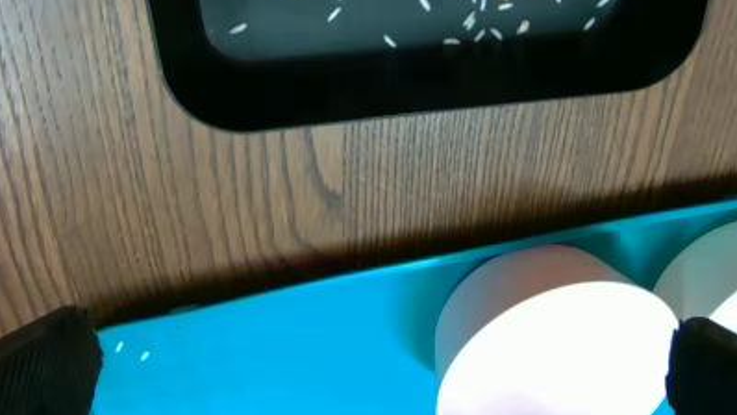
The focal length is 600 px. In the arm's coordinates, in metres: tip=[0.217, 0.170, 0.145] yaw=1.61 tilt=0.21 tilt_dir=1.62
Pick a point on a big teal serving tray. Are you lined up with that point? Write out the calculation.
Big teal serving tray: pixel (282, 373)
Where the gripper would land: (300, 45)
Offset right in the picture: about -0.017 m
Offset up in the picture: about -0.171 m
Picture right, in the arm's axes = (cos(yaw), sin(yaw)) = (cos(1.61), sin(1.61)) = (-0.039, 0.999)
Picture up, in the arm's axes = (-sin(yaw), cos(yaw)) = (-0.999, -0.039)
Move = offset right * picture right + offset up * picture up = -0.017 * (-0.039, 0.999) + (-0.171) * (-0.999, -0.039) = (0.171, -0.010) m
Goal = tip + move = (0.217, 0.170) + (0.171, -0.010) = (0.388, 0.160) m
Distance to move = sqrt(0.171^2 + (-0.010)^2) = 0.171 m
Lined up (within 0.02 m)? 0.171 >= 0.02, so no
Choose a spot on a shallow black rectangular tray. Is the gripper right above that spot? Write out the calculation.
Shallow black rectangular tray: pixel (315, 71)
Where the gripper would land: (300, 45)
Offset right in the picture: about 0.006 m
Offset up in the picture: about -0.010 m
Picture right, in the arm's axes = (cos(yaw), sin(yaw)) = (cos(1.61), sin(1.61)) = (-0.039, 0.999)
Picture up, in the arm's axes = (-sin(yaw), cos(yaw)) = (-0.999, -0.039)
Move = offset right * picture right + offset up * picture up = 0.006 * (-0.039, 0.999) + (-0.010) * (-0.999, -0.039) = (0.010, 0.006) m
Goal = tip + move = (0.217, 0.170) + (0.010, 0.006) = (0.227, 0.176) m
Distance to move = sqrt(0.010^2 + 0.006^2) = 0.012 m
Lined up (within 0.02 m)? 0.012 < 0.02, so yes
